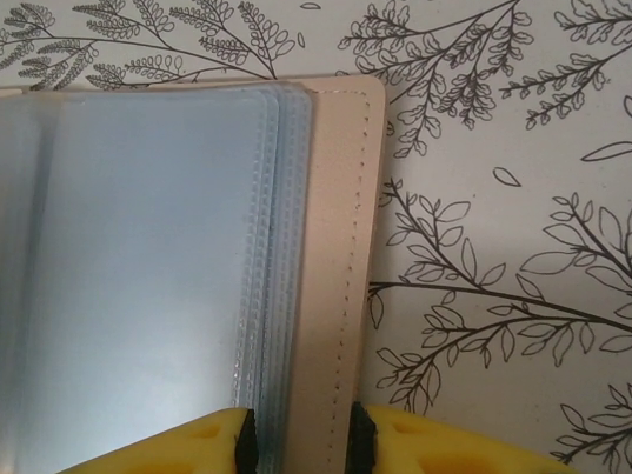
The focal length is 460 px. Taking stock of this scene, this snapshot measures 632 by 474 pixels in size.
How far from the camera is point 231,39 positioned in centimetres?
11.2

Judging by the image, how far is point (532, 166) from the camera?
3.49 inches

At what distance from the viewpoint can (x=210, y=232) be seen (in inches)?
4.00

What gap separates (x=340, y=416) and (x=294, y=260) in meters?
0.03

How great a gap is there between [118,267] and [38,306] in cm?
2.7

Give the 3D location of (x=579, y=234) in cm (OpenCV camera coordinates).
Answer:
(4.8, 0.0, 8.5)

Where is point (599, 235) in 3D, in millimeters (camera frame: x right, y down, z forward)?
(51, 0, 84)

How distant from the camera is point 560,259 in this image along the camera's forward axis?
85 millimetres

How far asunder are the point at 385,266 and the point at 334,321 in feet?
0.05

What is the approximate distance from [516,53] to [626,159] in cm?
2.9

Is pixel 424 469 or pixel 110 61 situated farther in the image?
pixel 110 61

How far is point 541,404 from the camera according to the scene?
0.08 metres

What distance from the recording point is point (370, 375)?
94 mm

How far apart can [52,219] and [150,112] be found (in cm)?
3.8

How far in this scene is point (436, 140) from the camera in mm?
95

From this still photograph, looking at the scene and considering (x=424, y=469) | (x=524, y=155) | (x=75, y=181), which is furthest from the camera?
(x=75, y=181)

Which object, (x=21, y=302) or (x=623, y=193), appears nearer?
(x=623, y=193)

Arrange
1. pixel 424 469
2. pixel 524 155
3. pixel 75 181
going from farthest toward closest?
1. pixel 75 181
2. pixel 524 155
3. pixel 424 469

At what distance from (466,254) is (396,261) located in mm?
14

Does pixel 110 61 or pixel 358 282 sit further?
pixel 110 61

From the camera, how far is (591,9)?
0.09 metres

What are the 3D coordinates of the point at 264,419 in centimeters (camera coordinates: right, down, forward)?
(-1.1, 3.8, 9.5)

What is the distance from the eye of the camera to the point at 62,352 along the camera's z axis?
0.11m
